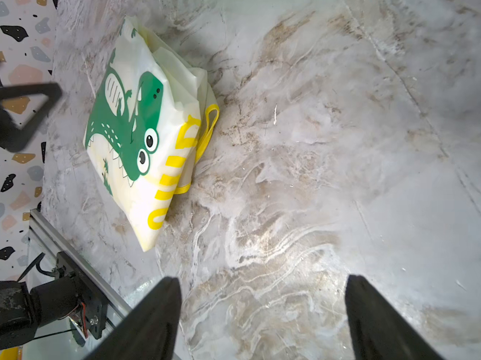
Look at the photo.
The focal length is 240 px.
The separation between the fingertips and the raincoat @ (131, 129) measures 0.244 meters.
